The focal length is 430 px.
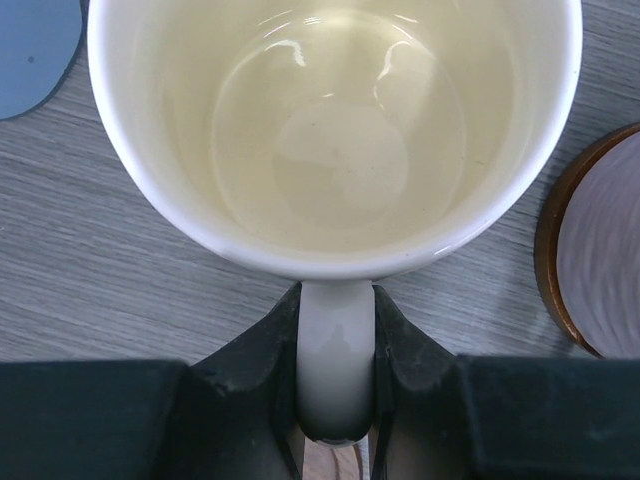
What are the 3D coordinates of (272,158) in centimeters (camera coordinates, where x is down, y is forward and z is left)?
(-3.0, 15.9, 1.7)

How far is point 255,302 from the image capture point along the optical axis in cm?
18.7

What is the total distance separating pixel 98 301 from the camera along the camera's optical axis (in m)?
0.19

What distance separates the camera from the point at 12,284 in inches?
7.48

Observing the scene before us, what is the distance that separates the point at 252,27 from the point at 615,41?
147mm

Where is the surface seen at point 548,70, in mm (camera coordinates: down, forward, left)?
(-35, 85, -47)

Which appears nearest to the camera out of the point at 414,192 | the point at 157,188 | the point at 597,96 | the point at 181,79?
the point at 157,188

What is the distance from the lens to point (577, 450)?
2.9cm

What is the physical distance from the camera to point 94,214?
185 mm

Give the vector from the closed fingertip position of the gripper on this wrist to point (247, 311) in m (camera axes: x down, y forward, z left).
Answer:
(0.012, 0.038, 0.036)

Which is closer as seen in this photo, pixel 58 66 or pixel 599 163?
pixel 599 163

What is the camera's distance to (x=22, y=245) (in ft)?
0.62

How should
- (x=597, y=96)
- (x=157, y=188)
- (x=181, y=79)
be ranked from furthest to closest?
(x=597, y=96) → (x=181, y=79) → (x=157, y=188)

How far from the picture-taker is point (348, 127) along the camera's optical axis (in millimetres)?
160

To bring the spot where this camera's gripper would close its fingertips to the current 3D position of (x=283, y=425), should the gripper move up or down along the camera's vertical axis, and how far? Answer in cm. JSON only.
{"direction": "down", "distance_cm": 1.8}

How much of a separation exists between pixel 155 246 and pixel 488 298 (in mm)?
144

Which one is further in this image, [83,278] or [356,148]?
[83,278]

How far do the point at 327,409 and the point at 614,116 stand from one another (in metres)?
0.17

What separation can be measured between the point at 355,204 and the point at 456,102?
4.8 centimetres

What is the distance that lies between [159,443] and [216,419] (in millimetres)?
11

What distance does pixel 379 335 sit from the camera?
0.10 meters

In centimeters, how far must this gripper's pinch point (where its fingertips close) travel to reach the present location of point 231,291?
5.7

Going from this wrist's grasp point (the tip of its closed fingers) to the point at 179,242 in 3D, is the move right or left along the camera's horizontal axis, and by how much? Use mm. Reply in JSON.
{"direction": "left", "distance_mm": 65}

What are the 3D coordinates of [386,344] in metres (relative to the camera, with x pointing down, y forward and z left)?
(0.022, 0.091, -0.014)

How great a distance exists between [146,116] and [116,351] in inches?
5.24

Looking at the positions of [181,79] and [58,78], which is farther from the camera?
[58,78]

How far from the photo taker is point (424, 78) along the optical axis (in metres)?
0.15
